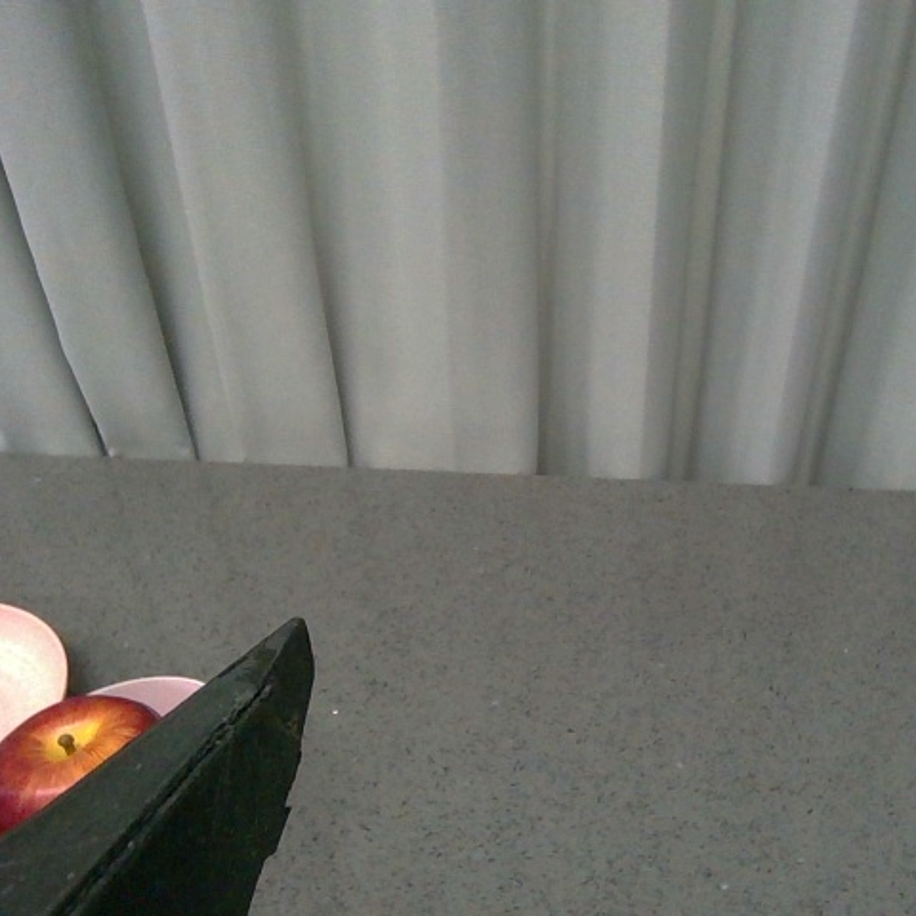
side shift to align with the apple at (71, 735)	21.4 cm to the left
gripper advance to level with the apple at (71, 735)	14.6 cm
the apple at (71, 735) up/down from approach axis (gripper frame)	19.3 cm down
